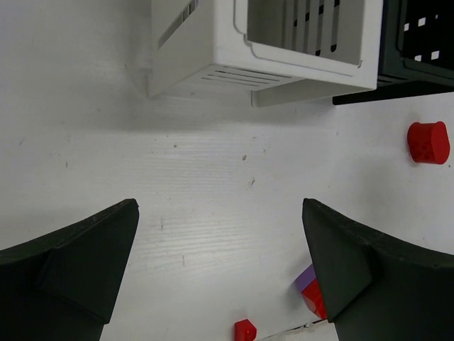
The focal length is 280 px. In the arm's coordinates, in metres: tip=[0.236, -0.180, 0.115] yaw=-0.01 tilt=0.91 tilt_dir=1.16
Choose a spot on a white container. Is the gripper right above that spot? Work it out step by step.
White container: pixel (251, 45)
Going straight down, the gripper lands at: (167, 185)
Offset right in the picture ≈ 0.004 m
Offset up in the picture ≈ 0.074 m
Picture right, in the arm's axes = (cos(yaw), sin(yaw)) = (cos(-0.01), sin(-0.01)) = (1.000, -0.010)
Picture up, in the arm's axes = (-sin(yaw), cos(yaw)) = (0.010, 1.000)
Move = offset right · picture right + offset up · picture up = 0.004 · (1.000, -0.010) + 0.074 · (0.010, 1.000) = (0.005, 0.074) m
Target = tip + move = (0.236, -0.180) + (0.005, 0.074) = (0.241, -0.106) m
Length of the move = √(0.005² + 0.074²) = 0.074 m
Lined up (within 0.02 m)? 0.074 ≥ 0.02, so no
